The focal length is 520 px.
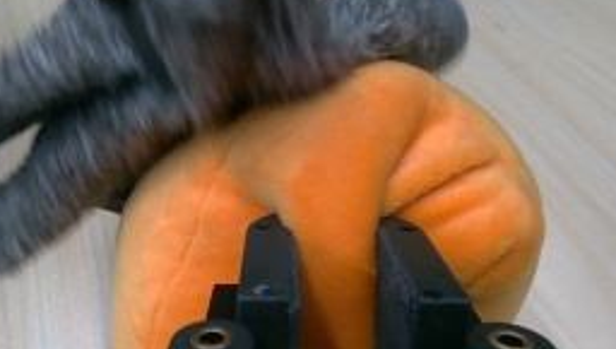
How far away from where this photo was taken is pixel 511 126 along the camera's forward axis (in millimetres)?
304

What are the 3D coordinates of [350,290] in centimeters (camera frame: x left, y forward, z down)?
(-0.7, 9.3, 2.1)

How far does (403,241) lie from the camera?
89 millimetres

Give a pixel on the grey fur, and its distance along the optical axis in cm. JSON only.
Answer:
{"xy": [167, 37], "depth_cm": 9.5}

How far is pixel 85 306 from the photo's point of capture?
22.1cm

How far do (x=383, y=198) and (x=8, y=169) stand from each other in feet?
0.84

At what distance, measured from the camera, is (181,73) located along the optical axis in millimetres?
101

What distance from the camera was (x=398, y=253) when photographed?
85 millimetres

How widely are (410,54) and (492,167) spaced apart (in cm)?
3.6

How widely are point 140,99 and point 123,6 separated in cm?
1.9

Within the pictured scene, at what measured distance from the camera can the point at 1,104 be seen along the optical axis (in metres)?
0.11

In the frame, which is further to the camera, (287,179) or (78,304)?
(78,304)

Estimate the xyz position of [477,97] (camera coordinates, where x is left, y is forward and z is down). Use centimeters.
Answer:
(-10.1, 32.3, -4.5)

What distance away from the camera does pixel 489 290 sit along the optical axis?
105mm

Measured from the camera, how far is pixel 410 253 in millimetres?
85

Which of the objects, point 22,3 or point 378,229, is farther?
point 22,3

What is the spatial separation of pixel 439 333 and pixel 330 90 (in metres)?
0.06

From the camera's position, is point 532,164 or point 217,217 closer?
point 217,217
